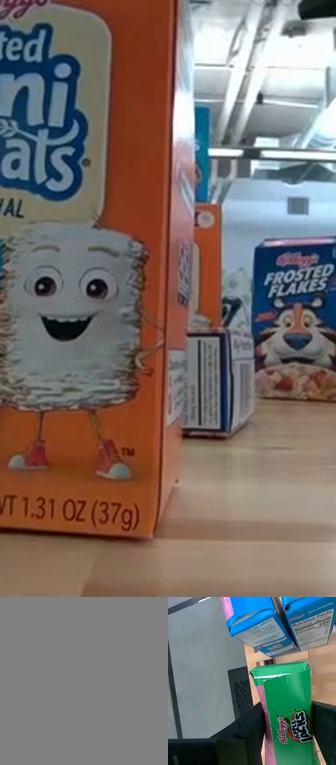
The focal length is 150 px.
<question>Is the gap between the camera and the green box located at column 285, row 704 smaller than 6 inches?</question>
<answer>yes</answer>
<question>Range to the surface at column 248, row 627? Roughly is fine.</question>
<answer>5 inches</answer>
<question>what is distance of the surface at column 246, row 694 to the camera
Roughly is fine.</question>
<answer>29 inches</answer>
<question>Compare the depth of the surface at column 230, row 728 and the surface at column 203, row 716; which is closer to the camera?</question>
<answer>the surface at column 230, row 728</answer>
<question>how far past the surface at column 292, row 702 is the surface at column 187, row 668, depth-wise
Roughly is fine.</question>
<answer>62 inches</answer>
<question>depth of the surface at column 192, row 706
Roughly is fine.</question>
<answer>64 inches</answer>
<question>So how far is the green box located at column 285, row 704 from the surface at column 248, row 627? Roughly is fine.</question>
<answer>3 inches</answer>
